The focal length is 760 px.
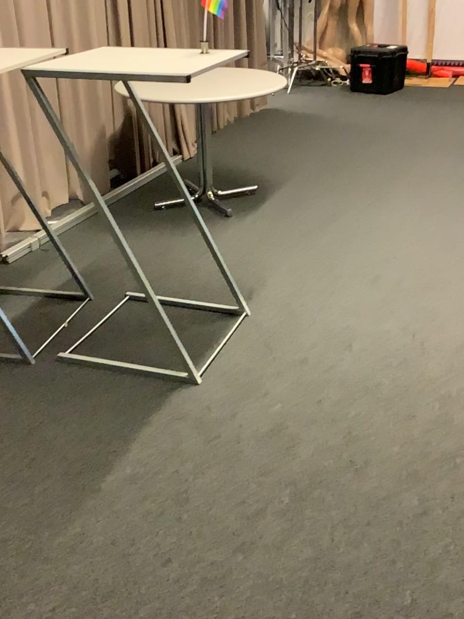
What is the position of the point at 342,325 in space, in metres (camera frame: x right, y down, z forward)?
(0.45, 0.07, 3.14)

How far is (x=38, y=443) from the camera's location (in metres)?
2.47

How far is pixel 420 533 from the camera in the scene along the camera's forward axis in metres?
2.07

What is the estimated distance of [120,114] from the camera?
4.80 metres

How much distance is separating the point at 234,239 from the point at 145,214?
0.67 meters

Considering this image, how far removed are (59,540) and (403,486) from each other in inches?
38.5

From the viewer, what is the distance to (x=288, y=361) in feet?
9.52

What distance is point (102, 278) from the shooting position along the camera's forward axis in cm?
361

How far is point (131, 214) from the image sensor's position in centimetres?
443

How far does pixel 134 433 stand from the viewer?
2.52 metres

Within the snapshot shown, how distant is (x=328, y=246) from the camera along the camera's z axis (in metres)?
3.91

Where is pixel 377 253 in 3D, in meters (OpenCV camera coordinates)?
(0.74, -0.28, 3.81)

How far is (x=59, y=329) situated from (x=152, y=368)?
52cm

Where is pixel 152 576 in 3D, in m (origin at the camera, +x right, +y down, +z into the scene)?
(-0.20, 0.67, 1.96)

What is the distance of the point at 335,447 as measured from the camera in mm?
2426

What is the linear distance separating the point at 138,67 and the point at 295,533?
1692mm
